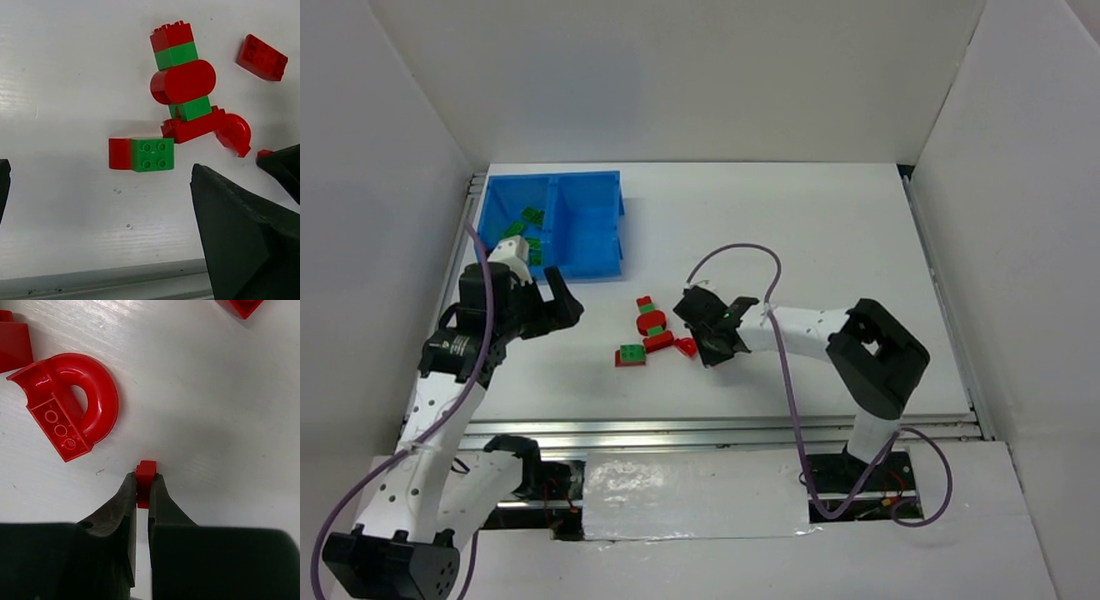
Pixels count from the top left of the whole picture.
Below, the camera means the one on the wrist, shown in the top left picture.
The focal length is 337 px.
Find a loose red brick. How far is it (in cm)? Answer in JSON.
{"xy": [261, 58], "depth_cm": 38.8}
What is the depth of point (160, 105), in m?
0.37
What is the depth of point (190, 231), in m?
0.39
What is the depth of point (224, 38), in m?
0.39
